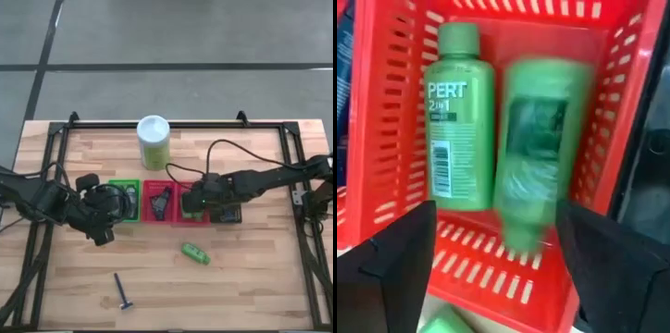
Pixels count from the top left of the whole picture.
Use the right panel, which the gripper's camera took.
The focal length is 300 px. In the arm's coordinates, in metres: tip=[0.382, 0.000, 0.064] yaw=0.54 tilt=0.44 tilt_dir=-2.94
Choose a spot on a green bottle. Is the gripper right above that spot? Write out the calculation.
Green bottle: pixel (530, 149)
Spot straight below the gripper: (530, 187)
Offset right in the image ~ 0.000 m
Offset up in the image ~ 0.019 m
Image right, in the arm's axes = (cos(yaw), sin(yaw)) = (cos(0.54), sin(0.54)) = (0.858, 0.514)
Image up, in the arm's axes = (-sin(yaw), cos(yaw)) = (-0.514, 0.858)
Move = offset right * image right + offset up * image up = 0.000 * (0.858, 0.514) + 0.019 * (-0.514, 0.858) = (-0.010, 0.016) m
Target = tip + move = (0.382, 0.000) + (-0.010, 0.016) = (0.372, 0.016) m
Length of the move = sqrt((-0.010)**2 + 0.016**2) = 0.019 m
Lined up (within 0.02 m)? 0.019 < 0.02, so yes
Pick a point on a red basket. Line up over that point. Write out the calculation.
Red basket: pixel (614, 111)
Spot straight below the gripper: (530, 187)
Offset right in the image ~ 0.033 m
Offset up in the image ~ 0.037 m
Image right, in the arm's axes = (cos(yaw), sin(yaw)) = (cos(0.54), sin(0.54)) = (0.858, 0.514)
Image up, in the arm's axes = (-sin(yaw), cos(yaw)) = (-0.514, 0.858)
Move = offset right * image right + offset up * image up = 0.033 * (0.858, 0.514) + 0.037 * (-0.514, 0.858) = (0.009, 0.049) m
Target = tip + move = (0.382, 0.000) + (0.009, 0.049) = (0.391, 0.049) m
Length of the move = sqrt(0.009**2 + 0.049**2) = 0.050 m
Lined up before the move (within 0.02 m)? 0.050 >= 0.02, so no
